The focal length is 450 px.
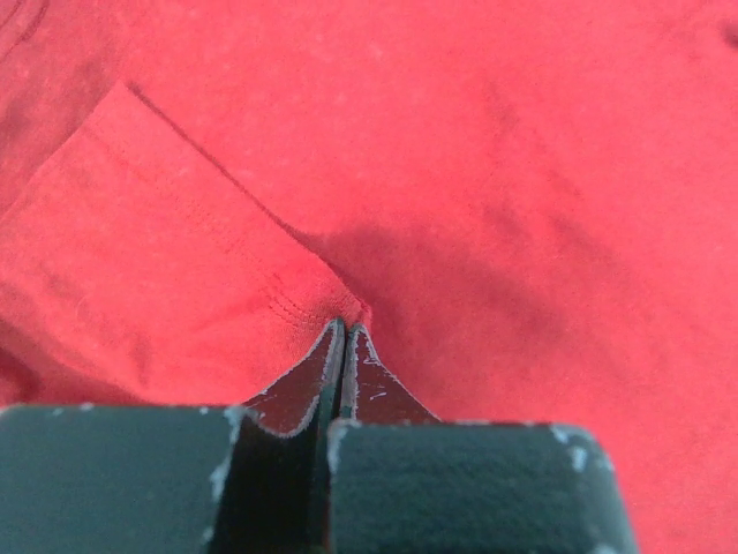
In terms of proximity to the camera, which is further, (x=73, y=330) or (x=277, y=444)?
(x=73, y=330)

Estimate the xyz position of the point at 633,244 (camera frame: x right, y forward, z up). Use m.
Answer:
(0.141, 0.236, 0.019)

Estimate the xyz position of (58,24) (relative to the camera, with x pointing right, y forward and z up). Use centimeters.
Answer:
(-12.3, 17.8, 10.1)

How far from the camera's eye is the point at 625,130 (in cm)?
22.4

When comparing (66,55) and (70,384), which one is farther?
(70,384)

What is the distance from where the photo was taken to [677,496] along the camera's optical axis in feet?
0.908

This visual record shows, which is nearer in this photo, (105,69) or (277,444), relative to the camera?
(277,444)

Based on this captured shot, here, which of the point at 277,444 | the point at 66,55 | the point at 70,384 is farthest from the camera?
the point at 70,384

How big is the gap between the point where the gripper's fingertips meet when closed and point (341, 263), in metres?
0.071

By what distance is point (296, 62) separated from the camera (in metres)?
0.194

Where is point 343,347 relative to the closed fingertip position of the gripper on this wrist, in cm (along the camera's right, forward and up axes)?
(-0.1, -3.0, 0.0)

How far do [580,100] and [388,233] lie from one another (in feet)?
0.373

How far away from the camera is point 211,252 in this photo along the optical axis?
20.5 cm

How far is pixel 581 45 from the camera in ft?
0.694

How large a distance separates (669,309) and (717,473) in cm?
11.9

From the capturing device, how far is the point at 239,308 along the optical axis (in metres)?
0.209

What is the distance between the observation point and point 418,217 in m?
0.216

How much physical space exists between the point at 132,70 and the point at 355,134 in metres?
0.097

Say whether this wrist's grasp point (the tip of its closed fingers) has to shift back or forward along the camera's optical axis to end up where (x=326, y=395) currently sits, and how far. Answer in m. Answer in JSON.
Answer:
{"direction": "back", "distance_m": 0.062}

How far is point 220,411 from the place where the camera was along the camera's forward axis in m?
0.034

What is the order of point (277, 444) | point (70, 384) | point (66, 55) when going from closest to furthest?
point (277, 444)
point (66, 55)
point (70, 384)

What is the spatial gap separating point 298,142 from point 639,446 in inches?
10.14

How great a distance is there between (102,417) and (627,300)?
10.42 inches

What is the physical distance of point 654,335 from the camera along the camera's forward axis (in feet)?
0.821

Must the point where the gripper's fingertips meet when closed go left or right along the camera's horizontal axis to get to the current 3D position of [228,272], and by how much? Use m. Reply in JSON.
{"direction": "left", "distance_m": 0.058}

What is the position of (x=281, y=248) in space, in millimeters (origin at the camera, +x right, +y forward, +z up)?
(-39, 208, 14)

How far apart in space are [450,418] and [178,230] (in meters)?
0.166
